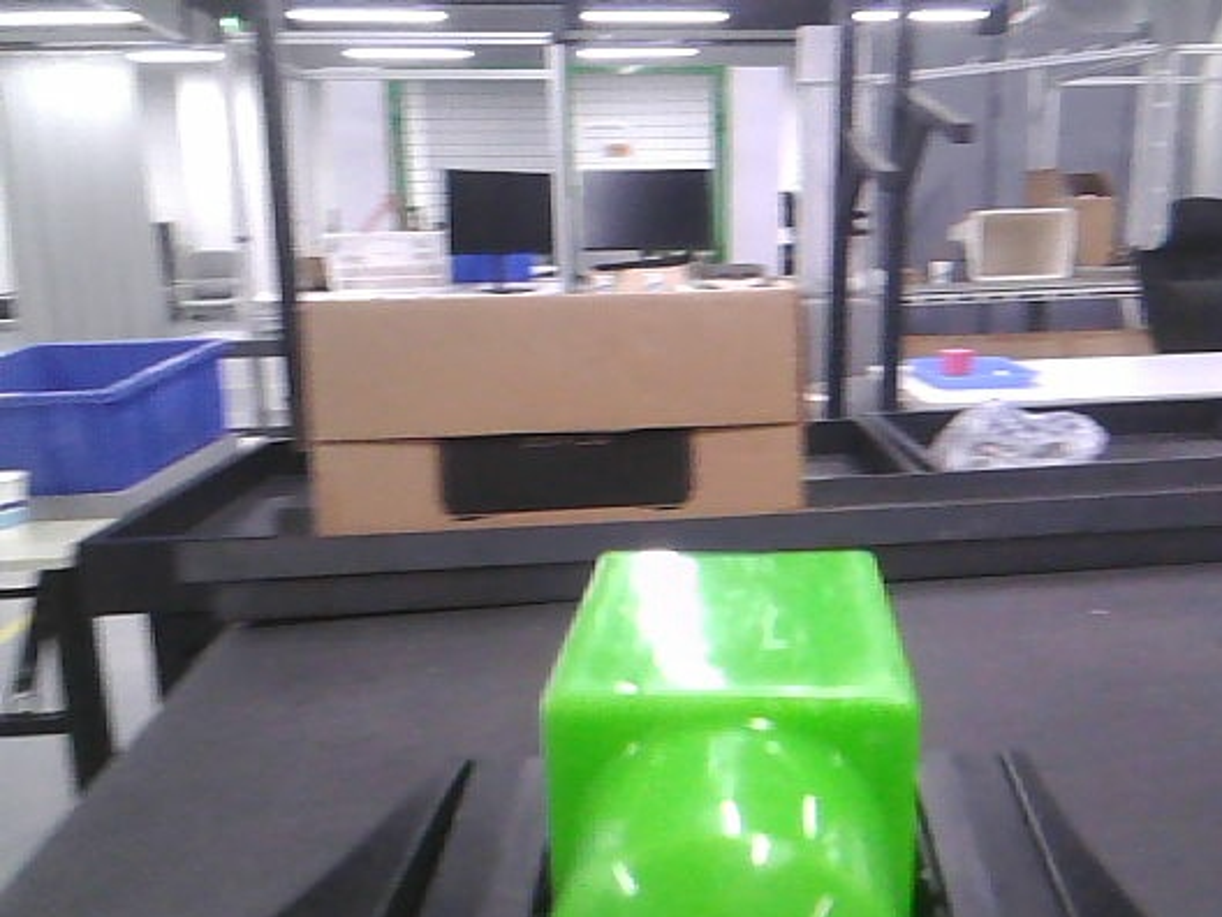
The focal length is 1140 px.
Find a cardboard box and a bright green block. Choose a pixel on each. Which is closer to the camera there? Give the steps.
Cardboard box: pixel (480, 411), depth ≈ 104.7 cm
Bright green block: pixel (732, 716), depth ≈ 9.7 cm
Depths: 9.7 < 104.7
Closer: bright green block
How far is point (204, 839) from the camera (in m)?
0.716
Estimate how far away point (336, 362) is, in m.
1.027
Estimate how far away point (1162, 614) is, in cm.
103.6
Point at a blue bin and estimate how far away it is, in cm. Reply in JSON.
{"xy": [96, 415], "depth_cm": 155.1}
